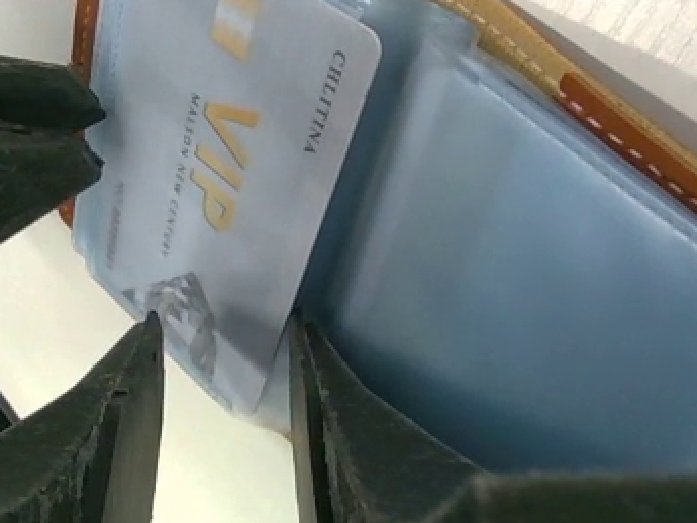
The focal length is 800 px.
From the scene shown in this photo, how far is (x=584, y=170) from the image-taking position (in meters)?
0.10

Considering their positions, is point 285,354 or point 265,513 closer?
point 285,354

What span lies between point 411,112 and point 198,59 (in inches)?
1.70

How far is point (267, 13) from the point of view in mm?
120

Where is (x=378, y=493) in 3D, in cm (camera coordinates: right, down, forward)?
(0.3, 2.1, 7.3)

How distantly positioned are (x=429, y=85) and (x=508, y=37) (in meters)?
0.01

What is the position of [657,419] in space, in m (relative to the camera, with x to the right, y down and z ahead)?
(0.037, 0.019, 0.101)

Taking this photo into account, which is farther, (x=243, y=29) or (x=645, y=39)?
(x=243, y=29)

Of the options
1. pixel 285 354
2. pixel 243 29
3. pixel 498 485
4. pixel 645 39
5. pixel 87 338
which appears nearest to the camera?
pixel 498 485

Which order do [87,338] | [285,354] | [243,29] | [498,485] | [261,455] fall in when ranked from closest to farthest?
[498,485], [243,29], [285,354], [261,455], [87,338]

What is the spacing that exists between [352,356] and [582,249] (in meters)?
0.05

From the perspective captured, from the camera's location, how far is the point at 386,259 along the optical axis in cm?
12.3

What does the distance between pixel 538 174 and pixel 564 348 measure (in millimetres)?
23

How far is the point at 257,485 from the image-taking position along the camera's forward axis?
191 mm

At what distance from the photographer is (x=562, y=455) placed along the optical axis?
0.366 ft

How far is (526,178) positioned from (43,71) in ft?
0.33

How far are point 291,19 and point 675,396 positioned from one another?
73 mm

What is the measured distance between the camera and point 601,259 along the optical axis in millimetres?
99

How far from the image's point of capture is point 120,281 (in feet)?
0.58

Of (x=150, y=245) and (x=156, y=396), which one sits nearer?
(x=156, y=396)

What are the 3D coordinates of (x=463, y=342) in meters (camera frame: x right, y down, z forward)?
(0.016, 0.012, 0.118)

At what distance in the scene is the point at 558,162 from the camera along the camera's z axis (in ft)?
0.33

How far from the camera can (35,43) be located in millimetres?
188
